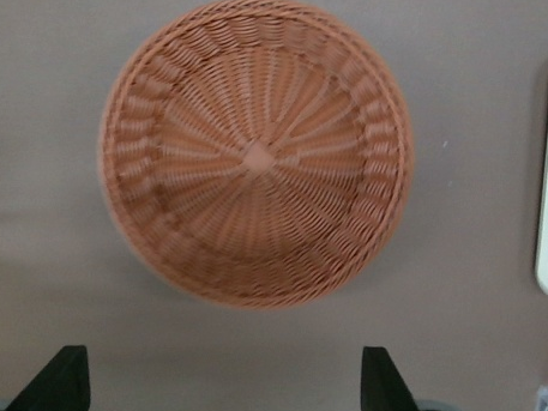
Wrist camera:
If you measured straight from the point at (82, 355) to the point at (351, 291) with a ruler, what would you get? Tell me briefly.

roughly 0.415 meters

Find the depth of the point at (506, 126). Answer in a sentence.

The point at (506, 126) sits about 0.486 meters away.

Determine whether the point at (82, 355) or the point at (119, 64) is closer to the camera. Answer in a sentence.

The point at (82, 355) is closer to the camera.

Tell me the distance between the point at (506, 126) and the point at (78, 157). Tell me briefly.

Somewhere around 0.450 meters.

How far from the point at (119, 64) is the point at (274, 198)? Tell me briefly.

approx 0.208 meters

